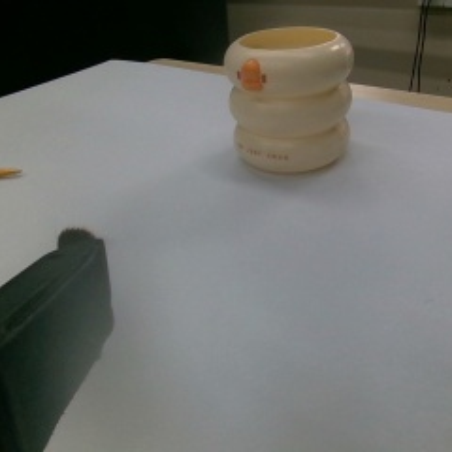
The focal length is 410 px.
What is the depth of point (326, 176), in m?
0.344
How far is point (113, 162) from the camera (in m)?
0.388
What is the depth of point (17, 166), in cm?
39.6
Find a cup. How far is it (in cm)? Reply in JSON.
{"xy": [289, 63], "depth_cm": 29.1}
